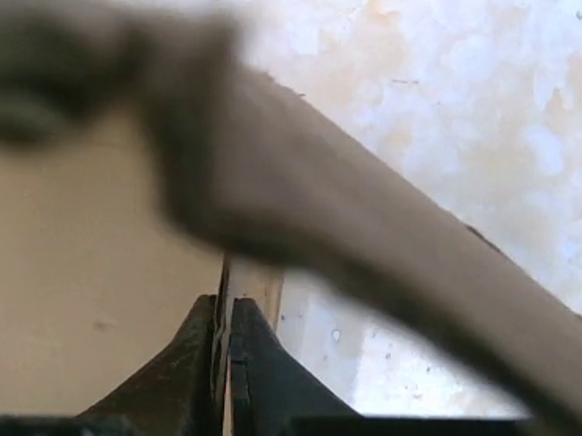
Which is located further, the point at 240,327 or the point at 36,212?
the point at 36,212

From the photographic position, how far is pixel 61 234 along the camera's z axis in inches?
11.63

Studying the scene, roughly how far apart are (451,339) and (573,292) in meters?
0.061

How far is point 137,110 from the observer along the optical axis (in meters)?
0.305

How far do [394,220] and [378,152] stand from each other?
0.034 metres

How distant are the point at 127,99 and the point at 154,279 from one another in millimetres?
92

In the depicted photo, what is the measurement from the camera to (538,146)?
0.306 m

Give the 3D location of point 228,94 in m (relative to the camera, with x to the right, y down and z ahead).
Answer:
(-0.032, -0.061, 0.307)

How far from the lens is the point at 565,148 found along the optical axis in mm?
305

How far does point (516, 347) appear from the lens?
28.3 centimetres

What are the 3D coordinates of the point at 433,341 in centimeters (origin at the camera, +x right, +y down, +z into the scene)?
(6.6, 5.7, 29.0)

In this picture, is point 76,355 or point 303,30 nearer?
point 76,355

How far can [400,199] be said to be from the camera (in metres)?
0.300

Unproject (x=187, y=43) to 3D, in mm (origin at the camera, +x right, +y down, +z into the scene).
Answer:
(-53, -89, 313)

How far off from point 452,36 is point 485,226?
9.6 centimetres

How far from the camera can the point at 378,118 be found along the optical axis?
12.11 inches

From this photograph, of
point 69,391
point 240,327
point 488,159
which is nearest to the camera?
point 240,327

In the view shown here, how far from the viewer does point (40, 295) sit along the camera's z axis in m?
0.291

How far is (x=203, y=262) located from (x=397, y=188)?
0.100 meters

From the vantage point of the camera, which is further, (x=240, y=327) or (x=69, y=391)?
(x=69, y=391)

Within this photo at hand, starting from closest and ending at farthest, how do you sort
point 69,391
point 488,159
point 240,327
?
1. point 240,327
2. point 69,391
3. point 488,159

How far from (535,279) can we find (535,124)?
7.5 cm

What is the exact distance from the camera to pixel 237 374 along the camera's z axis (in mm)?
99
